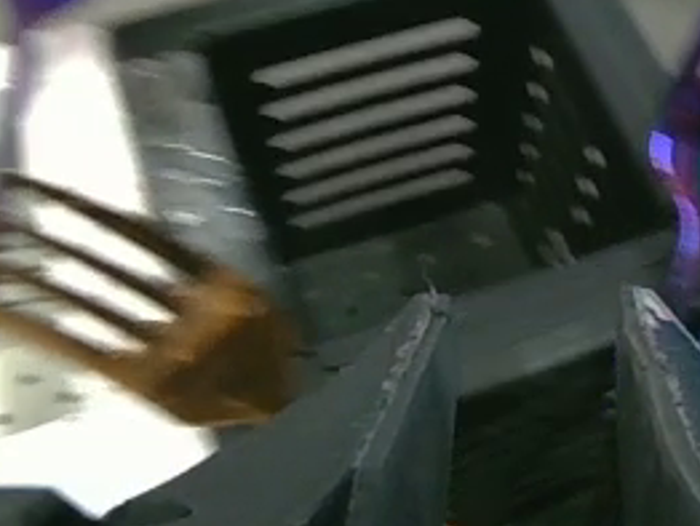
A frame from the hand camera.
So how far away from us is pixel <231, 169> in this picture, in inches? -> about 7.9 in
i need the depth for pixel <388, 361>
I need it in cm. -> about 11.4 cm
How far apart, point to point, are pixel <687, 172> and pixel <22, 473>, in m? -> about 0.118 m
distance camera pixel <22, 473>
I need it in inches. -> about 6.9 in
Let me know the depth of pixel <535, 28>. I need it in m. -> about 0.231 m
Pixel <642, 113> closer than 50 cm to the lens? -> yes
